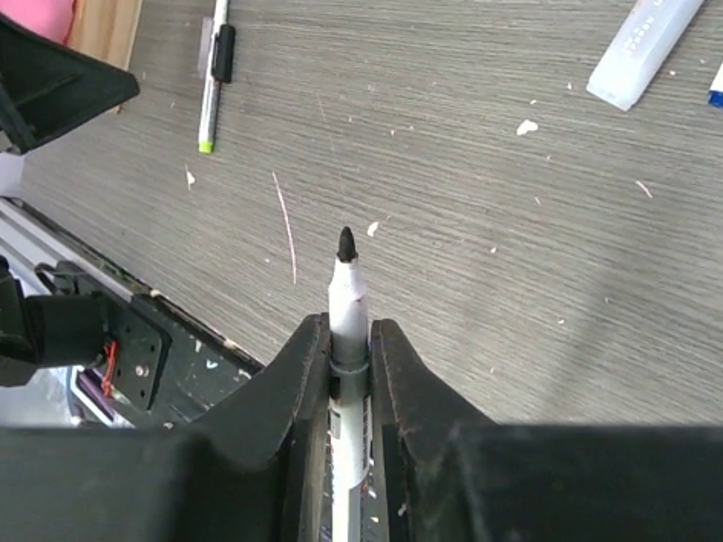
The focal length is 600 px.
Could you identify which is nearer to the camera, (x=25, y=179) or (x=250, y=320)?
(x=250, y=320)

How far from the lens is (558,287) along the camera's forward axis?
0.285 meters

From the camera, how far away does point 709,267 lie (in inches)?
9.64

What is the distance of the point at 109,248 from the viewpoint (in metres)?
0.551

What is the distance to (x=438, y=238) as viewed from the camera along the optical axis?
327 mm

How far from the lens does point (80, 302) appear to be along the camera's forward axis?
0.512 m

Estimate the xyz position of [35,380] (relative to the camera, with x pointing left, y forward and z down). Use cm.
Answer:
(34.5, 63.4, 11.6)

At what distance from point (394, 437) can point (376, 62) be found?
1.035 feet

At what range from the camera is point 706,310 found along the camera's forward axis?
0.246 meters

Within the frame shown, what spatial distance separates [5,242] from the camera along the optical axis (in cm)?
69.9

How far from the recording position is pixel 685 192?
0.823 feet

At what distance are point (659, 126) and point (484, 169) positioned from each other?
8.4cm

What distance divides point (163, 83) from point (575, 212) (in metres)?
0.369

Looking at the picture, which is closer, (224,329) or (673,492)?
(673,492)

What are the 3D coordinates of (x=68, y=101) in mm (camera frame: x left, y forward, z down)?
(165, 333, -95)

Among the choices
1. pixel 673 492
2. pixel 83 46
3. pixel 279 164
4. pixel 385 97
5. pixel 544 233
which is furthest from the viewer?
pixel 83 46

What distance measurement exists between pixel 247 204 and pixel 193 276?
0.081 m

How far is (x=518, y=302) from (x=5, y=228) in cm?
64.2

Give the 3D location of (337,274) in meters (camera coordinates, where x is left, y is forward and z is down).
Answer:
(0.005, 0.120, 0.001)

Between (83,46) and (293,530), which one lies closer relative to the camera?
(293,530)

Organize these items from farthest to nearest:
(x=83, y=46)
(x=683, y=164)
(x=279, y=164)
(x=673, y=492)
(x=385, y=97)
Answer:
1. (x=83, y=46)
2. (x=279, y=164)
3. (x=385, y=97)
4. (x=683, y=164)
5. (x=673, y=492)

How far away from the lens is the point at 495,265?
306 millimetres

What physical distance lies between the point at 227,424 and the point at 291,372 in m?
0.024
